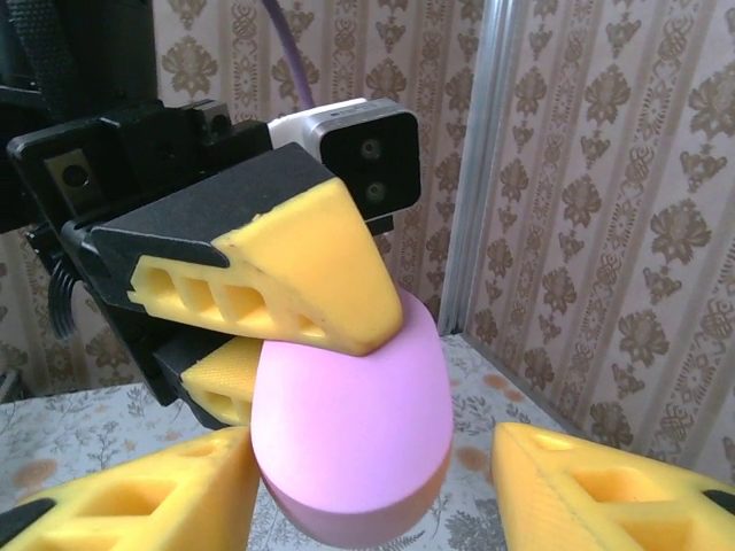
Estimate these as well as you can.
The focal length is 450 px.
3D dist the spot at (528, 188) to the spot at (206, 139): 25.7 in
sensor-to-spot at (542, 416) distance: 25.2 in
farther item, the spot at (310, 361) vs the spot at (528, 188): The spot at (528, 188)
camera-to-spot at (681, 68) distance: 19.0 in
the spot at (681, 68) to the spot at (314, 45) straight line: 18.0 in
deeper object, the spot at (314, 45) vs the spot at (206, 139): The spot at (314, 45)
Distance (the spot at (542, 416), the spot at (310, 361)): 24.9 in
